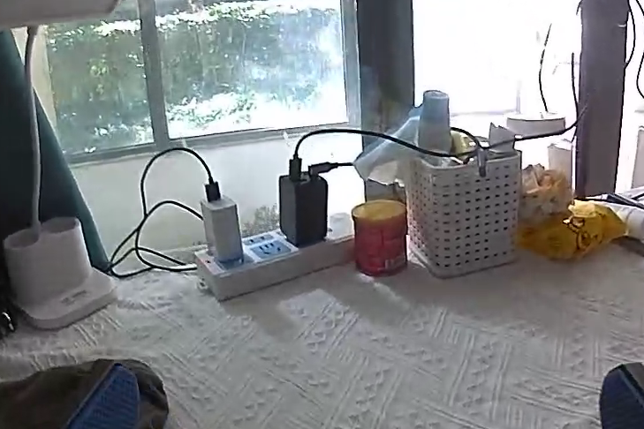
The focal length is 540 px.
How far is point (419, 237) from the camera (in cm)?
57.3
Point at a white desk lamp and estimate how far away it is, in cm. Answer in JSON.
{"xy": [48, 262], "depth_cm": 47.2}
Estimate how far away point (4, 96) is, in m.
0.414
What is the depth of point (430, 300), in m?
0.499
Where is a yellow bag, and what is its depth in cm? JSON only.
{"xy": [569, 228], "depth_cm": 53.6}
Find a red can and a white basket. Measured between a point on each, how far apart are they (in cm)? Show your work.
Red can: pixel (380, 237), depth ≈ 53.7 cm
White basket: pixel (464, 200), depth ≈ 51.3 cm
Offset in the image plane ≈ 8.8 cm
Depth offset = 53.7 - 51.3 = 2.4 cm
Distance = sqrt(offset in the image plane^2 + depth offset^2) = sqrt(8.8^2 + 2.4^2) = 9.1 cm
